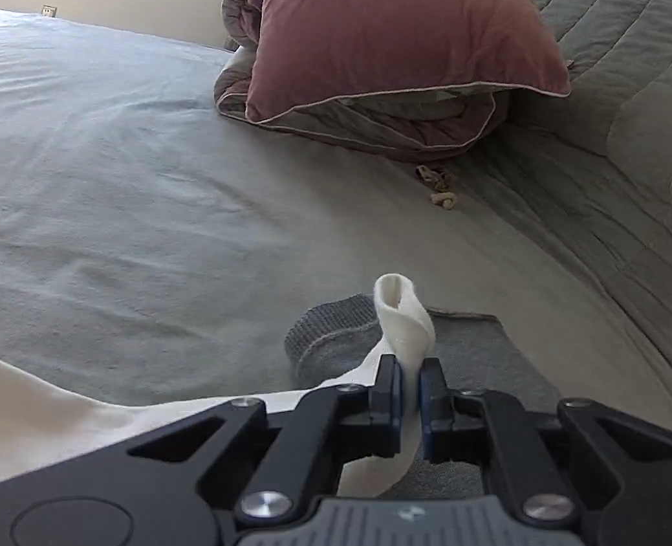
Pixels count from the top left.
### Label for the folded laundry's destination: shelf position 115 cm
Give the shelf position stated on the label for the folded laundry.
115 cm

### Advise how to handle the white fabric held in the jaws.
grip gently, lift slowly, avoid snagging

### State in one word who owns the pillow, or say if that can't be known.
unknown

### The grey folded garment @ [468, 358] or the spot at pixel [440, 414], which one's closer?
Closer: the spot at pixel [440, 414]

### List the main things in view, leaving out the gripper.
pillow, folded bedding, bed, white cloth, grey garment

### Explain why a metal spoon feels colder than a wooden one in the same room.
Metal conducts heat away from your hand faster than wood does.

